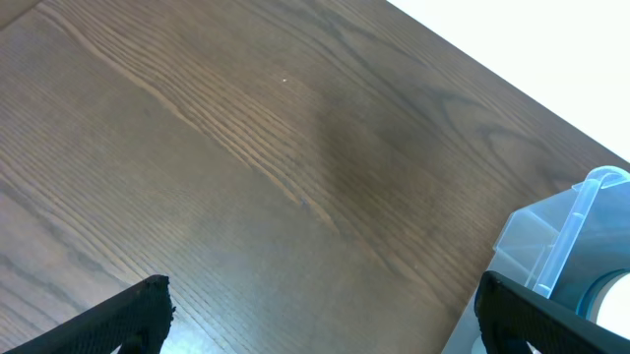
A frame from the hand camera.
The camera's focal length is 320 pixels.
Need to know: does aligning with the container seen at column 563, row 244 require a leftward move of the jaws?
No
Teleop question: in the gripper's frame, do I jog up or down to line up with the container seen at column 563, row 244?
Down
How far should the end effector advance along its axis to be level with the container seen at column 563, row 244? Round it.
16 centimeters
